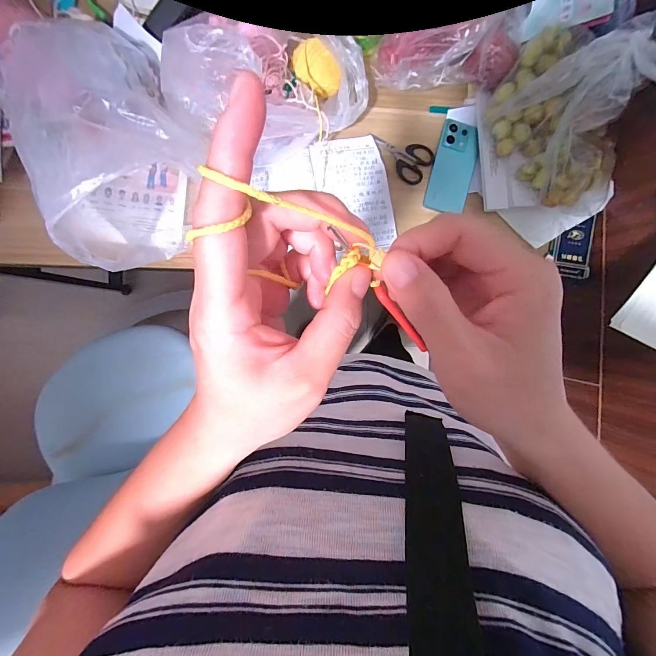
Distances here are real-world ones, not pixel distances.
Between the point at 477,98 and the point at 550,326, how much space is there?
0.612 m

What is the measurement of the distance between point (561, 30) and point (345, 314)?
2.219 feet

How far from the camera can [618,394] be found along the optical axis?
572 mm

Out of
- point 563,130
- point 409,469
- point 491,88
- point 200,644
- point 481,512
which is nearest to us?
point 200,644

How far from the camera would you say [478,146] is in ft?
1.950

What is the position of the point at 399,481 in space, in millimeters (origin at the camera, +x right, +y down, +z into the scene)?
(45, 96, 206)

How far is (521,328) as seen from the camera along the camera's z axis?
5.66 inches

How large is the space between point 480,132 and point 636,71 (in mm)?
211

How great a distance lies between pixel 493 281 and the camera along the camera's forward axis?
14.8cm

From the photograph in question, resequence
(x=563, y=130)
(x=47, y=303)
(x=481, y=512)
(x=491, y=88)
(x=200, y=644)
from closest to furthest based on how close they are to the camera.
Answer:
(x=200, y=644)
(x=481, y=512)
(x=563, y=130)
(x=491, y=88)
(x=47, y=303)

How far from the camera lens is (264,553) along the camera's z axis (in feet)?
0.565

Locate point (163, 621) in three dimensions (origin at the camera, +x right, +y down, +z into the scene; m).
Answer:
(-0.073, 0.131, 0.148)

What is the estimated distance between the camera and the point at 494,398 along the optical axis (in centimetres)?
14.8

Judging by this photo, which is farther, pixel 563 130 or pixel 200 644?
pixel 563 130

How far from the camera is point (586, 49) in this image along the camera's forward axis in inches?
16.42

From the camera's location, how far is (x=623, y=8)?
1.761 ft

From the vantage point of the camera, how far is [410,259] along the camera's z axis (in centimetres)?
14.6

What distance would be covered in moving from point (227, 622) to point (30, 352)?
1.832m

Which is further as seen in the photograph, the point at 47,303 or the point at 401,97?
the point at 47,303

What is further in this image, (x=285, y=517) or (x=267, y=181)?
(x=267, y=181)

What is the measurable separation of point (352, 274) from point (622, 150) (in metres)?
0.686

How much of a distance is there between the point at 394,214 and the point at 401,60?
229mm

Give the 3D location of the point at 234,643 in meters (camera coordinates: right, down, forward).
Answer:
(-0.040, 0.135, 0.142)
